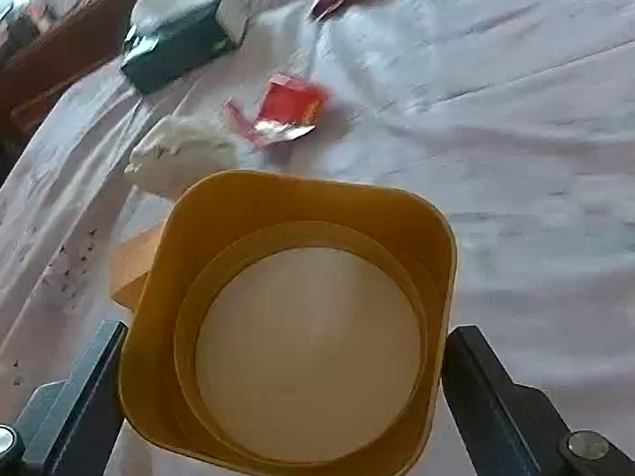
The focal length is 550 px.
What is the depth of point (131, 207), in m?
0.47
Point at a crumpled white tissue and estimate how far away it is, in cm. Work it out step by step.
Location: (185, 146)
Endpoints: (127, 180), (228, 129)
Size in the image = √((228 − 127)² + (180 − 129)²) = 113 px
Real size ≈ 7.0 cm
Depth = focal length × real size ÷ size in the image = 550 × 7.0 ÷ 113 = 34.1 cm
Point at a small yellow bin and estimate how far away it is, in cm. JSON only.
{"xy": [298, 330], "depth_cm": 11.6}
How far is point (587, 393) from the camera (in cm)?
17.0
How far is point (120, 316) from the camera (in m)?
0.36
